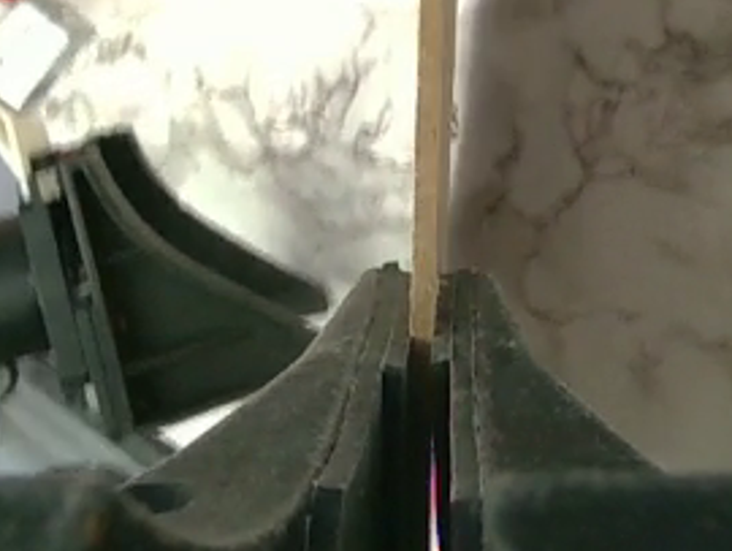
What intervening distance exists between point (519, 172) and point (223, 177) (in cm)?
22.0

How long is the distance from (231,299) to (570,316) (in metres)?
0.12

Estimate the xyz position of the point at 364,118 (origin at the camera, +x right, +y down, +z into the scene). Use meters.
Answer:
(0.000, -0.070, 0.467)

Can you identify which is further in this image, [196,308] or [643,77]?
[196,308]

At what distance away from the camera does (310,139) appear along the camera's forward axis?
1.648 feet

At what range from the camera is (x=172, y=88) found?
1.995ft

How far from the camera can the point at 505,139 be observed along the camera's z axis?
15.65 inches

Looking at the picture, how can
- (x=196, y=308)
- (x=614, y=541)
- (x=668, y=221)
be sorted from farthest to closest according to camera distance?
(x=196, y=308) > (x=668, y=221) > (x=614, y=541)

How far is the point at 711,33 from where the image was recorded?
1.045 ft

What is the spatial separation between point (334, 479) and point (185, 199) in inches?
21.17

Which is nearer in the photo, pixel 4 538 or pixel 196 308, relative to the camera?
pixel 4 538

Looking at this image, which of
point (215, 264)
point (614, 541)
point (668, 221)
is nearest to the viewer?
point (614, 541)

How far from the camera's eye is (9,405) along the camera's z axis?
0.86 m

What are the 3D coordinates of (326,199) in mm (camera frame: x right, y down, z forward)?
(-18, -36, 497)

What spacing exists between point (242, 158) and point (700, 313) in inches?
11.19

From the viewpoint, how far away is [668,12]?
1.085ft

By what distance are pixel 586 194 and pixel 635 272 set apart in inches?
1.33

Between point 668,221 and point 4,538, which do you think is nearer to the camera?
point 4,538

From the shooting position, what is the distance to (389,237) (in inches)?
18.22

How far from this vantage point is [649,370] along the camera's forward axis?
0.36m

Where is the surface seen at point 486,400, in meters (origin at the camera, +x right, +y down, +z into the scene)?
(0.011, 0.011, 0.094)

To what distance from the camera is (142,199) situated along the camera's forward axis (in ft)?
1.58
